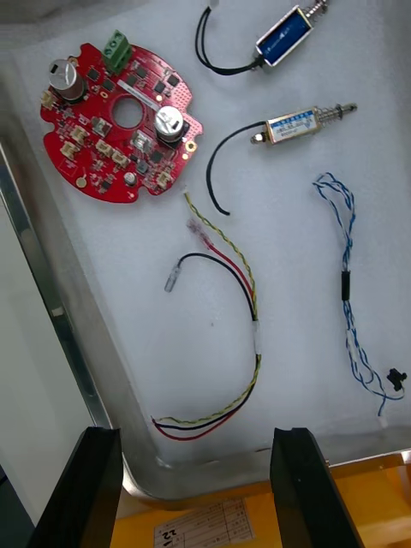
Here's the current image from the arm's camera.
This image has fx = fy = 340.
Point x=160, y=526 sits 10 inches from the camera.
The distance from point x=178, y=190 to point x=160, y=526 is 10 inches.
Straight-line distance, point x=329, y=367 to point x=30, y=98: 10 inches.
Point x=346, y=298 lies at roughly 9 inches from the camera.
Seen from the camera, point x=211, y=362 lies at a depth of 9 inches.
Point x=30, y=98 appears at a camera distance of 8 inches.
Point x=294, y=282 is at a depth of 9 inches.
In the real scene, point x=211, y=362 and point x=346, y=298 are separated by 4 inches, point to point.
